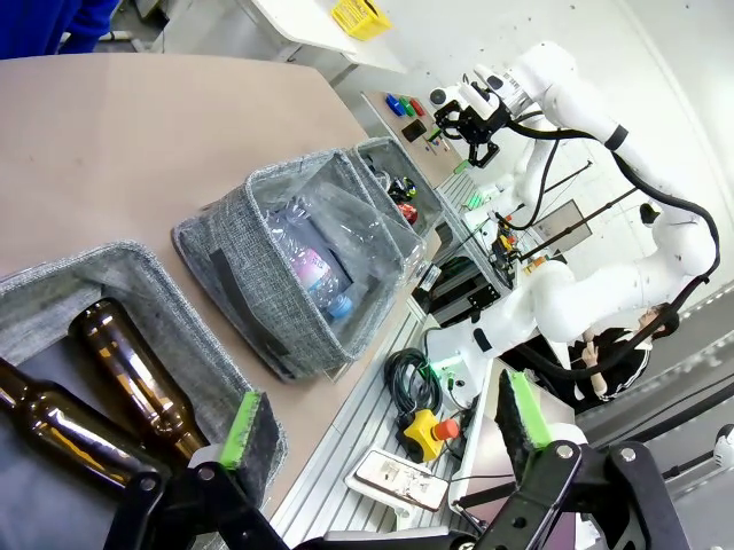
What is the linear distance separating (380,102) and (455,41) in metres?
1.451

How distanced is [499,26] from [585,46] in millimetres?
711

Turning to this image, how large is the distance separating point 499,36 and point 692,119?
1739 mm

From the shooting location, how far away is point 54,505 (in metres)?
0.205

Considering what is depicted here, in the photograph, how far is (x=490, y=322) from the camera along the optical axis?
91.3cm

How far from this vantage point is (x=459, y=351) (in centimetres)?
94.2

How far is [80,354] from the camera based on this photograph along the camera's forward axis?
0.280m

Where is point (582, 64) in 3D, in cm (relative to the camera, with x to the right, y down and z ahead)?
(168.7, -170.5, 266.7)

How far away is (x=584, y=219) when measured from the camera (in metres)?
2.708

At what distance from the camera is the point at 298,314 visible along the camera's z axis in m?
0.398

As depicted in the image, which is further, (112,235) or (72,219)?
(112,235)

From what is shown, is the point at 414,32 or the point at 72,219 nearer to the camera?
the point at 72,219

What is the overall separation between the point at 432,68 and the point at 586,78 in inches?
50.23

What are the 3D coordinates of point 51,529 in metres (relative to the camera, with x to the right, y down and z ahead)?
(-0.225, 0.177, 0.192)

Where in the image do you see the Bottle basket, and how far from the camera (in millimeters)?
[69, 287], 278 millimeters

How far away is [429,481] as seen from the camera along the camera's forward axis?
62.8 centimetres

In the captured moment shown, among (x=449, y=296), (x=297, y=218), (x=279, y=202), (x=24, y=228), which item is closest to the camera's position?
(x=24, y=228)

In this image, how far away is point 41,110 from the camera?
1.101 feet
